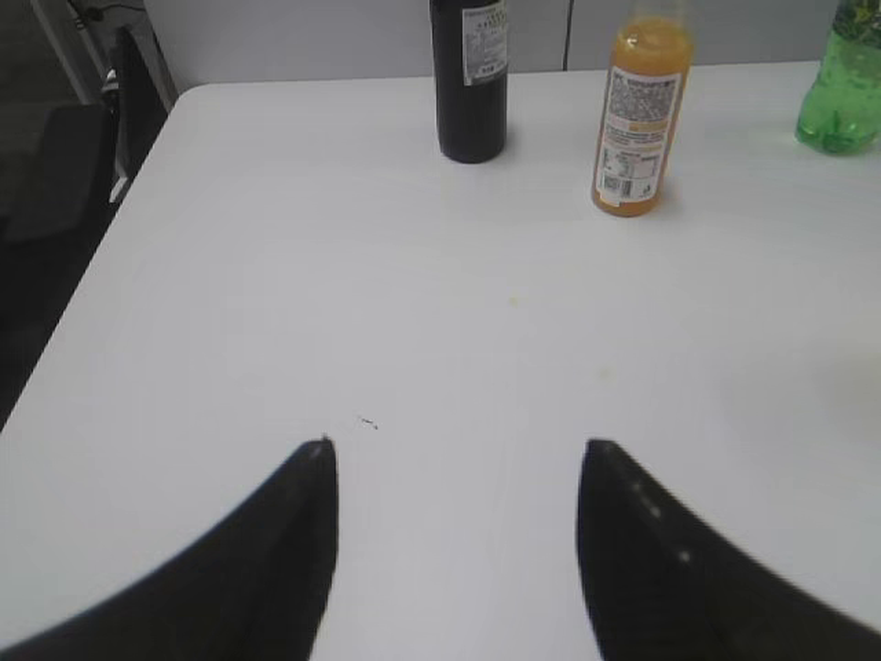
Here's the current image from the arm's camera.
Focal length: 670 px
Operator: Is the juice bottle near (653, 51) within a radius of 80 centimeters around the gripper fingertips? True or false?
Robot: True
Operator: Is the wine bottle near (470, 28) leftward or rightward of the gripper?
Robot: right
Operator: how far forward along the tool axis is the wine bottle near (470, 28) relative to the finger tips
I need it in cm. Just the number.
Robot: 42.5
